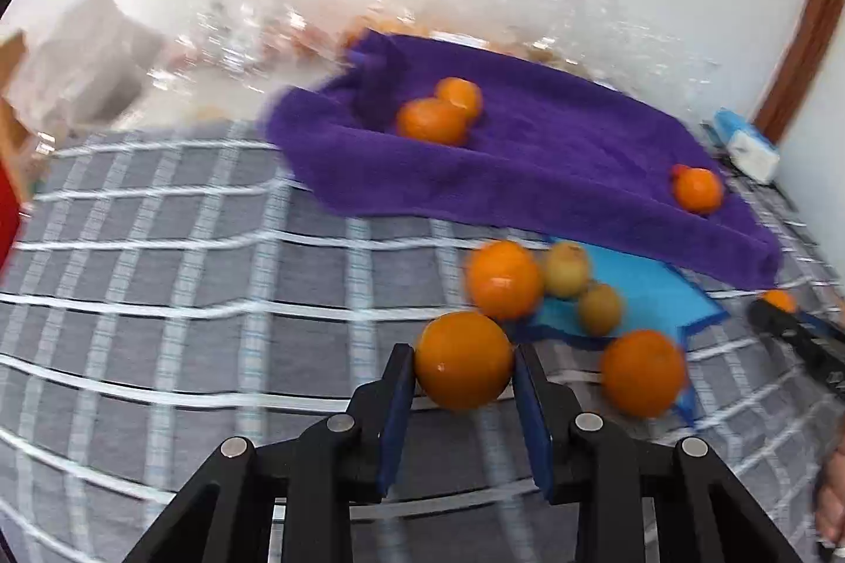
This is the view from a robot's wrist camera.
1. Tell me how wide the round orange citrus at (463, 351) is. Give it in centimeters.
Approximately 3.0 centimeters.
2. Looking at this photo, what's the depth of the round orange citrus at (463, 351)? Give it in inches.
Approximately 4.1 inches.
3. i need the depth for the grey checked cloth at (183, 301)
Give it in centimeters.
Approximately 12.1 centimeters.
